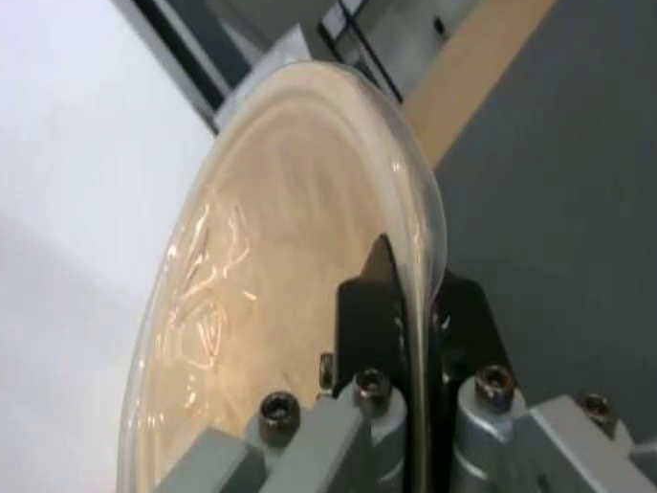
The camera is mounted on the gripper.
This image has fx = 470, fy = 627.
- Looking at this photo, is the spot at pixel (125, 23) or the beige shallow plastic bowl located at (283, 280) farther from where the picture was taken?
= spot at pixel (125, 23)
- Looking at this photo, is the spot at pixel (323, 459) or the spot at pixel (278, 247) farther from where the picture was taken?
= spot at pixel (278, 247)
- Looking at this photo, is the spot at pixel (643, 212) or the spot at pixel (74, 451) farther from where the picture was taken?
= spot at pixel (74, 451)
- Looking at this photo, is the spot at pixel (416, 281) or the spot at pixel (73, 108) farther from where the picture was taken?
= spot at pixel (73, 108)
